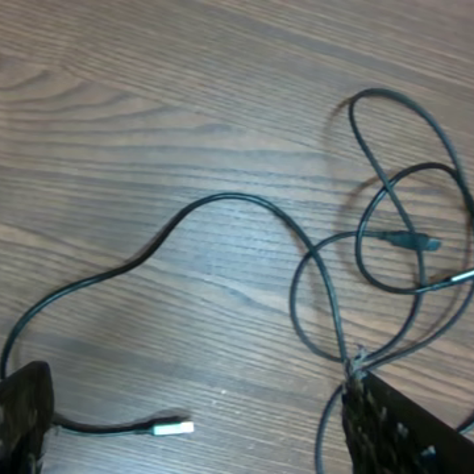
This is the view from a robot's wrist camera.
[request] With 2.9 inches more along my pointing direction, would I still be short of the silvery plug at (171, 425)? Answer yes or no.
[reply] yes
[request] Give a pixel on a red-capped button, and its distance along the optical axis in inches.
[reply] I can't spot any red-capped button.
